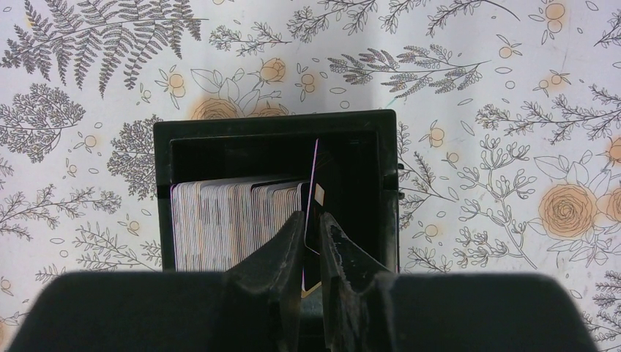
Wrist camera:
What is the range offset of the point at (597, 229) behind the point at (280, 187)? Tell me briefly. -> Roughly 6.9 cm farther from the camera.
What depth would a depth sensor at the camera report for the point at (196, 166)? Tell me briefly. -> The camera is 16.9 cm from the point at (196, 166).
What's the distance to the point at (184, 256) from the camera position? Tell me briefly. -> 15.7 cm from the camera.
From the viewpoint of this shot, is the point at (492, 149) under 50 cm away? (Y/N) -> Y
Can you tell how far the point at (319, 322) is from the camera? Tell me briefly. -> I'd estimate 23.0 cm.
